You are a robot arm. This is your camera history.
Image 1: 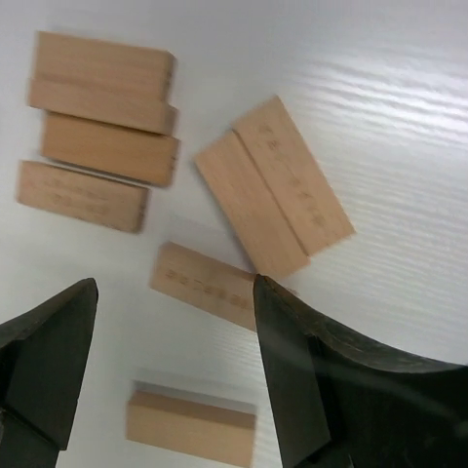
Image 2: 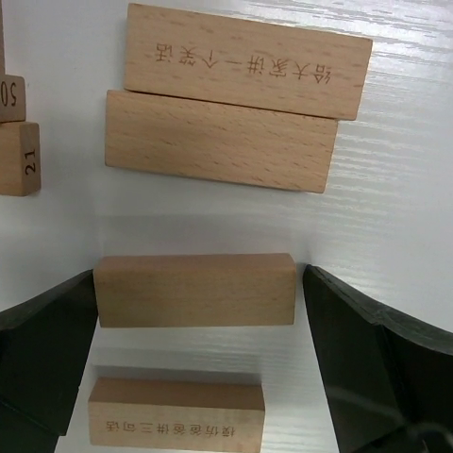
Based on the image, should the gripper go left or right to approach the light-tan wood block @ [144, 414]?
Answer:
Left.
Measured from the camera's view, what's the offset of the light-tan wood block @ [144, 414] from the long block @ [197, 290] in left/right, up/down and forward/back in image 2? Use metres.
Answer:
0.023 metres left / 0.056 metres down / 0.018 metres forward.
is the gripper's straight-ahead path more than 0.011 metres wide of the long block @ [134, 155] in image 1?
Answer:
Yes.
